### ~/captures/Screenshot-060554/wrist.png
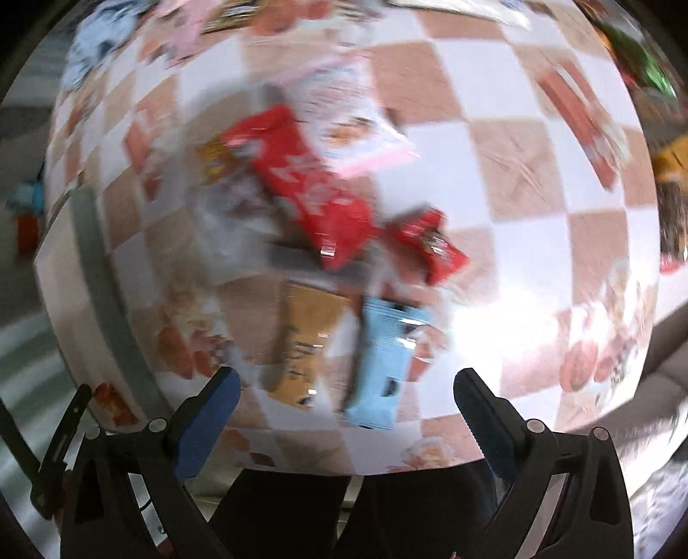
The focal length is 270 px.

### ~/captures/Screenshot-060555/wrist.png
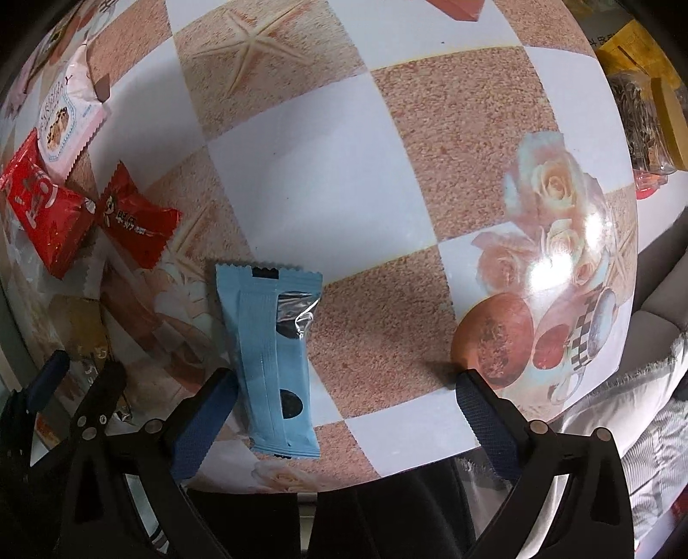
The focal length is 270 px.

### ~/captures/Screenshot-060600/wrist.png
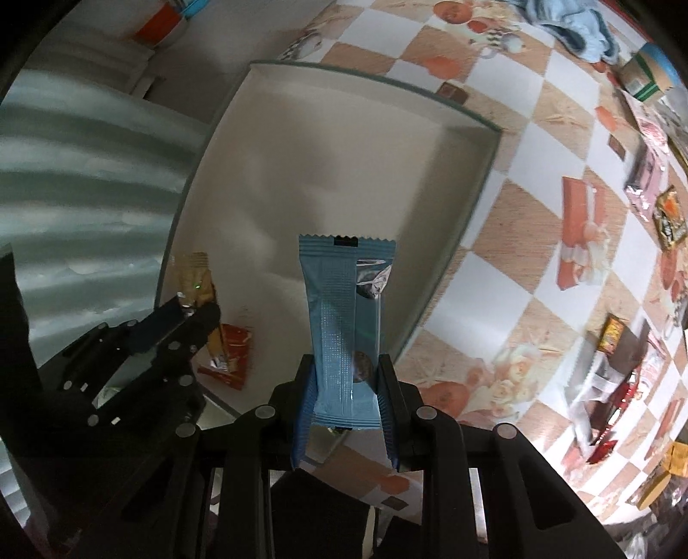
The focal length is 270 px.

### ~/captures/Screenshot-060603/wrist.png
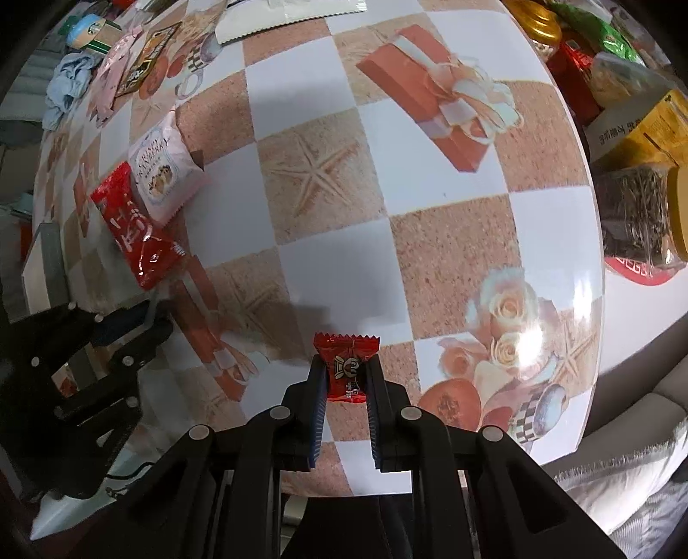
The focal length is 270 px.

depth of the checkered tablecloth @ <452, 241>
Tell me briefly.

Somewhere near 0.146 m.

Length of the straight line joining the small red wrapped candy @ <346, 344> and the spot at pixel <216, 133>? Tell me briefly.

Around 0.178 m.

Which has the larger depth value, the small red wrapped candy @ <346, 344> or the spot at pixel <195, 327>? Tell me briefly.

The spot at pixel <195, 327> is the more distant one.

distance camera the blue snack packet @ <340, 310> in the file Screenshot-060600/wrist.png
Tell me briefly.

Approximately 0.107 m.

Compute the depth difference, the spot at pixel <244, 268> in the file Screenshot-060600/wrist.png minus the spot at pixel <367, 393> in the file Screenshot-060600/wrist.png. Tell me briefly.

Approximately 0.119 m.

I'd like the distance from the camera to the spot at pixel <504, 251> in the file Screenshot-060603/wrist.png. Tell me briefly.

0.141 m.

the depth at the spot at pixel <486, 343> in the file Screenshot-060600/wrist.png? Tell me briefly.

Estimated at 0.195 m.

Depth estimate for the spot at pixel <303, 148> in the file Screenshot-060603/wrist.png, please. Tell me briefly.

About 0.150 m from the camera.

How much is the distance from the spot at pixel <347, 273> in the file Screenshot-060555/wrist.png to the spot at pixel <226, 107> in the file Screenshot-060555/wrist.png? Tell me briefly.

Somewhere around 0.099 m.

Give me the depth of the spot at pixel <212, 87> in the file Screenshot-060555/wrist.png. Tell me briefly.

It's roughly 0.086 m from the lens.

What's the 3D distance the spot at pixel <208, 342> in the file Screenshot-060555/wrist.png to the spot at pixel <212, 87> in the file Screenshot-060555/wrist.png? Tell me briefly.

That's roughly 0.135 m.

